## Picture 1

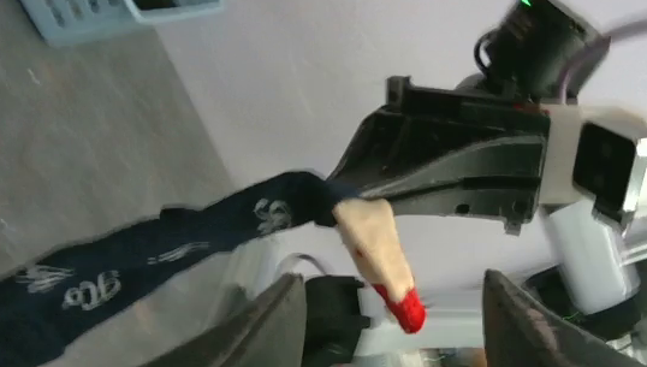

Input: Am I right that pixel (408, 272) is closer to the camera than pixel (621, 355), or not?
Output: No
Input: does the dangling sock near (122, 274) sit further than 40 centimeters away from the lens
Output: No
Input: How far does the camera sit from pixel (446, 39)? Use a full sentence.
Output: The image puts pixel (446, 39) at a depth of 71.4 centimeters.
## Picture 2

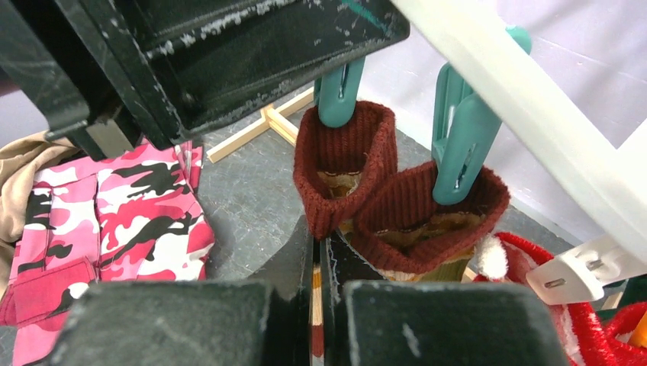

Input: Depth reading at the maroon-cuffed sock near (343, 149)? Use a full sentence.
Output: The depth of the maroon-cuffed sock near (343, 149) is 14.1 centimeters.
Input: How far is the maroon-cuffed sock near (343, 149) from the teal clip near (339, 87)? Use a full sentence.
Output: The teal clip near (339, 87) lies at a distance from the maroon-cuffed sock near (343, 149) of about 2.9 centimeters.
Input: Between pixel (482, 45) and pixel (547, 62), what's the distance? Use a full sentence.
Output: The distance separating pixel (482, 45) and pixel (547, 62) is roughly 42.9 centimeters.
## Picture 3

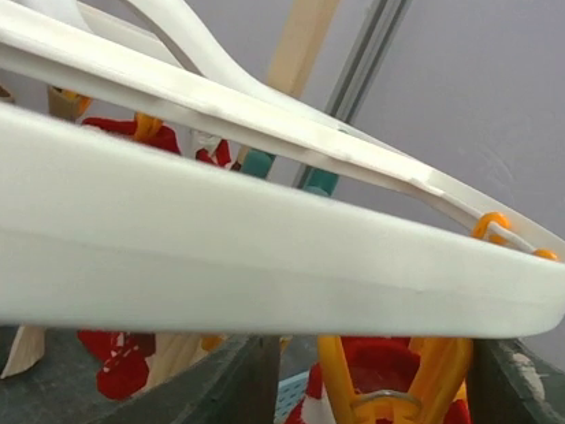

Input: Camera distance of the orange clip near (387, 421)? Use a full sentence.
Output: The distance between the lens and the orange clip near (387, 421) is 14.3 centimeters.
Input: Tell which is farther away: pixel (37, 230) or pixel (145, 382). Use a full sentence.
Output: Comparing how far pixel (37, 230) and pixel (145, 382) are from the camera, the farther is pixel (145, 382).
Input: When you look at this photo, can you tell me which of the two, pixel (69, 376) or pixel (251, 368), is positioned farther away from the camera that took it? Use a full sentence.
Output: Of pixel (69, 376) and pixel (251, 368), the camera is farther from pixel (69, 376).
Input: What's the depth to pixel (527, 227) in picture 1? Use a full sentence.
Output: The distance from the camera to pixel (527, 227) in picture 1 comes out to 82.9 centimeters.
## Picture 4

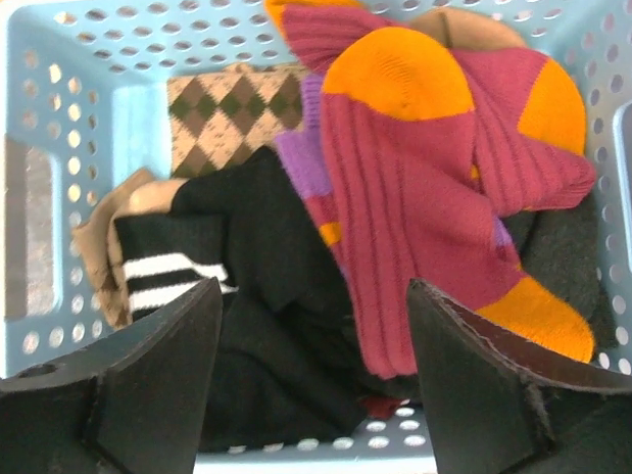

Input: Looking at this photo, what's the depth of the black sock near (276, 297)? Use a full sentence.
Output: The black sock near (276, 297) lies at roughly 20.9 centimeters from the camera.
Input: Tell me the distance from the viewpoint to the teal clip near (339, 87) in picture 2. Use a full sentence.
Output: The image puts the teal clip near (339, 87) in picture 2 at a depth of 12.1 centimeters.
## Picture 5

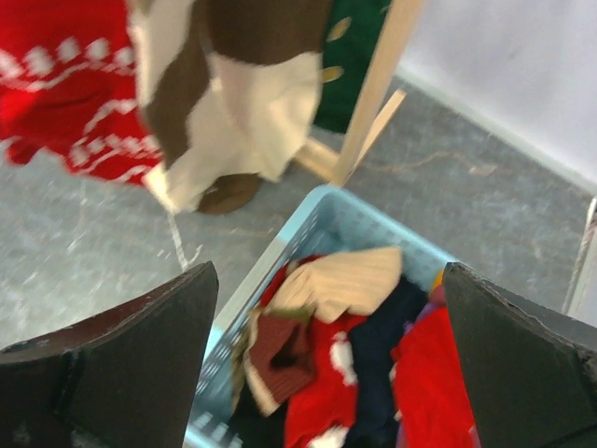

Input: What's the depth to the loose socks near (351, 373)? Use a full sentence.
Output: Measured from the camera, the loose socks near (351, 373) are 27.4 centimeters away.
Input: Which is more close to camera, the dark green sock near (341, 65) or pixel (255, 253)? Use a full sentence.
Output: When the dark green sock near (341, 65) and pixel (255, 253) are compared by distance to the camera, the closer is the dark green sock near (341, 65).
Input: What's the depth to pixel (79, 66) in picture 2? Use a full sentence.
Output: The distance from the camera to pixel (79, 66) in picture 2 comes out to 7.5 centimeters.
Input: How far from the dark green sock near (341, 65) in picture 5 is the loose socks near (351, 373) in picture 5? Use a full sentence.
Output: The loose socks near (351, 373) in picture 5 and the dark green sock near (341, 65) in picture 5 are 20.6 centimeters apart.
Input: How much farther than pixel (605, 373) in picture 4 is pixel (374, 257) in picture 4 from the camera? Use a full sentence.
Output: The depth gap between pixel (605, 373) in picture 4 and the farther pixel (374, 257) in picture 4 is 11.7 centimeters.
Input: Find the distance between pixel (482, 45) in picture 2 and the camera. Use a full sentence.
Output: Seen from the camera, pixel (482, 45) in picture 2 lies at a depth of 8.2 centimeters.
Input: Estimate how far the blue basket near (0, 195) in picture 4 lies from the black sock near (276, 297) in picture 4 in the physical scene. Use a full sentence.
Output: The straight-line distance between the black sock near (276, 297) in picture 4 and the blue basket near (0, 195) in picture 4 is 12.7 centimeters.
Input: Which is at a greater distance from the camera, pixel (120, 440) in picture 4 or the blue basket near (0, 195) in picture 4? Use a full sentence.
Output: Depth comparison of pixel (120, 440) in picture 4 and the blue basket near (0, 195) in picture 4: the farther is the blue basket near (0, 195) in picture 4.
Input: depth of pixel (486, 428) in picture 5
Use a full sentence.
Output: The distance between the lens and pixel (486, 428) in picture 5 is 10.5 centimeters.
